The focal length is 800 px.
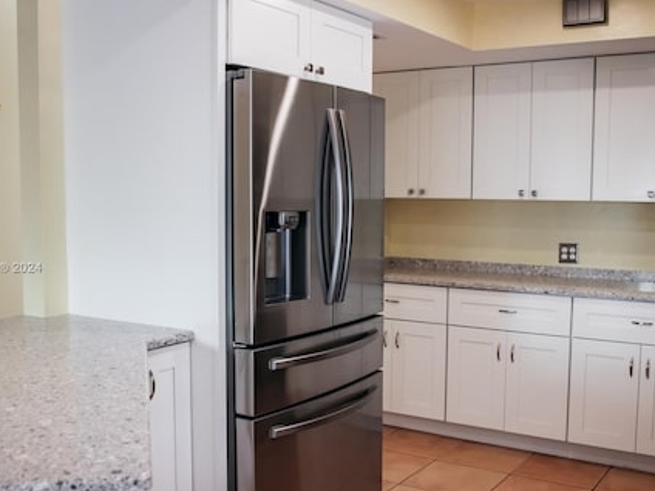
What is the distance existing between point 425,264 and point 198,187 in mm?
2614

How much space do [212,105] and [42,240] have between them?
36.8 inches

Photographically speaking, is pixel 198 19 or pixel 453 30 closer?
pixel 198 19

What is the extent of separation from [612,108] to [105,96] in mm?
2654

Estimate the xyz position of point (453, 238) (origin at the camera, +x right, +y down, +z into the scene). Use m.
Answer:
(0.80, -0.04, 5.08)

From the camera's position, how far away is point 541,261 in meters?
4.77

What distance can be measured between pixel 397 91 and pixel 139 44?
2243 mm

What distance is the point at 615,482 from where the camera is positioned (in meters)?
3.85

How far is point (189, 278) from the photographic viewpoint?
9.31 feet

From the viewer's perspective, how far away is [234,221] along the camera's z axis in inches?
108

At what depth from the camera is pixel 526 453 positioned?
4279 millimetres

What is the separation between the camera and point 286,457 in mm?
2876

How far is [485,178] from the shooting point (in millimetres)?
4630

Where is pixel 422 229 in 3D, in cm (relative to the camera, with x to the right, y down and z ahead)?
(62, -10, 520)

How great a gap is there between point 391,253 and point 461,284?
1035 millimetres

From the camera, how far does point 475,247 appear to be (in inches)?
196

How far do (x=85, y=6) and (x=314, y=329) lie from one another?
1490 millimetres

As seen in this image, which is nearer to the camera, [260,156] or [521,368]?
[260,156]

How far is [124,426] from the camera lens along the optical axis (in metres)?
1.68

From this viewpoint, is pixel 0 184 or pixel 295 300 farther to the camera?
pixel 0 184

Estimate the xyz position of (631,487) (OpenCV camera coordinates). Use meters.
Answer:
(1.46, 1.16, 3.79)
